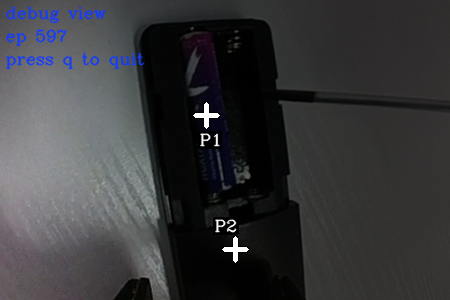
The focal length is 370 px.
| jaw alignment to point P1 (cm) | left: 0.1 / up: 4.6 |
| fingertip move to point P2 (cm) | right: 0.7 / up: 1.2 / forward: 0.8 |
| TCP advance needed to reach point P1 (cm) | 2.3 |
